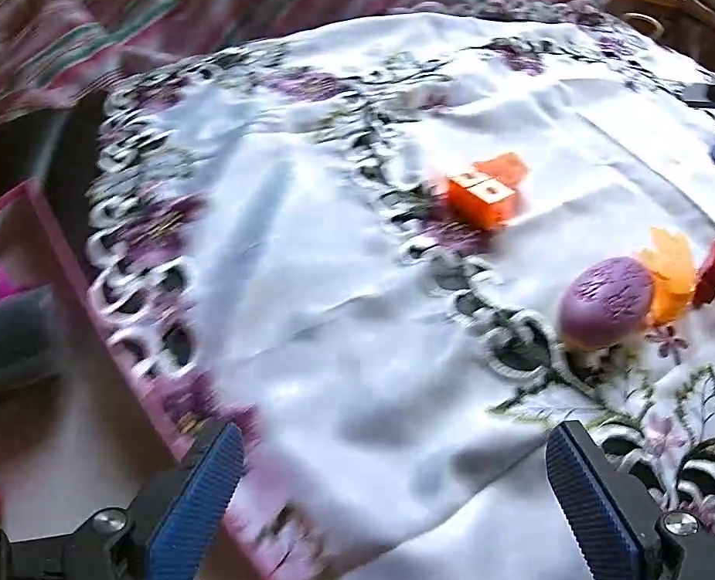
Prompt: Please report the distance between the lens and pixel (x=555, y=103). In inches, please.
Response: Estimated at 15.4 inches.

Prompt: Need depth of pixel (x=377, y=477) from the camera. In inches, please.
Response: Somewhere near 7.1 inches.

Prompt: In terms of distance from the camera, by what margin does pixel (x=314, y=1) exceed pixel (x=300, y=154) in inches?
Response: Close to 8.8 inches.

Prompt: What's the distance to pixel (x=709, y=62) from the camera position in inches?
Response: It's 52.0 inches away.

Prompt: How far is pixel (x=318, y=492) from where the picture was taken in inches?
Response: Depth: 6.9 inches.

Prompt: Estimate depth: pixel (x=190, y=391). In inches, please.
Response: I'd say 8.1 inches.

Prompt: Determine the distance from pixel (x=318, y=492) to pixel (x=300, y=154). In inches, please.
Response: Around 9.1 inches, point to point.

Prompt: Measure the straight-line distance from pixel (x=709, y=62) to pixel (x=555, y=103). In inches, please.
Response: roughly 65.8 inches

